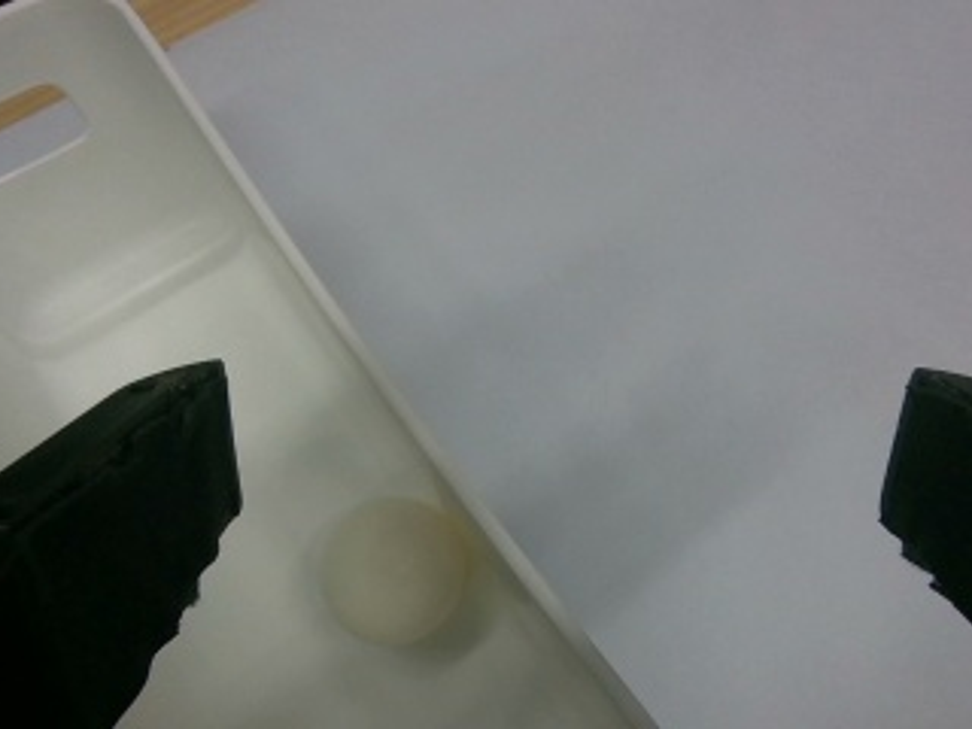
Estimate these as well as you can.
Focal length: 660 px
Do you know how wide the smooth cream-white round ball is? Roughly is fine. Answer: 45 mm
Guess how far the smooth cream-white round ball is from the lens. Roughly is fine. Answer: 207 mm
